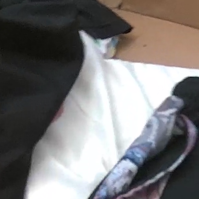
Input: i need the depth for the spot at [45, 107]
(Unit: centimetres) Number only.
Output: 17.1
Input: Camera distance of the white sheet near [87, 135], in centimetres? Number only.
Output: 19.5
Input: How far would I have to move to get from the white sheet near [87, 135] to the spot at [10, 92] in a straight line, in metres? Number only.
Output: 0.065
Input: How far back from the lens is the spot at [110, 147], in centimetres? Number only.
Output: 19.2
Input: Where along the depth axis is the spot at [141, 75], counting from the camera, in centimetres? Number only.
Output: 26.3
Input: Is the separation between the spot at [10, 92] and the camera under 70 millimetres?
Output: no
